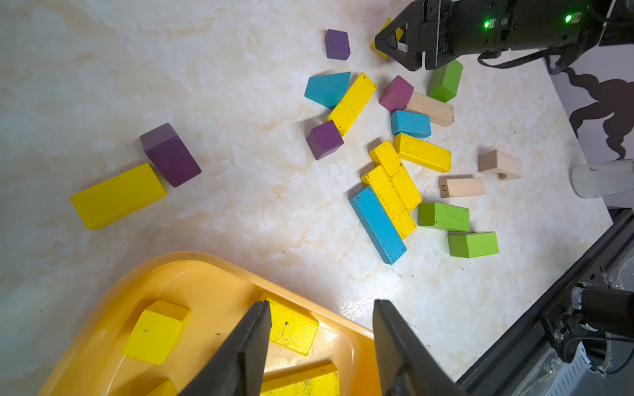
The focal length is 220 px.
Prompt: To make the outlying yellow bar at 126,193 bump the purple cube at 324,139 by a sideways shove, should the shove go rightward or leftward, as the camera sees it?
a: leftward b: rightward
Response: b

Prompt: From the camera's view, if a tape measure were pulled out from the outlying yellow bar at 126,193 to reach the gripper, which way would it extend, left or right?
a: left b: right
Response: b

Prompt: If the purple cube at 324,139 stays put and the purple block at 166,150 is nudged so they touch, which way is the purple block at 166,150 nudged, left or right, as the camera sees it?
a: left b: right
Response: b

Prompt: If the image were rotated by two quarter turns, would the purple block at 166,150 sit on the right or left?
a: left b: right
Response: b

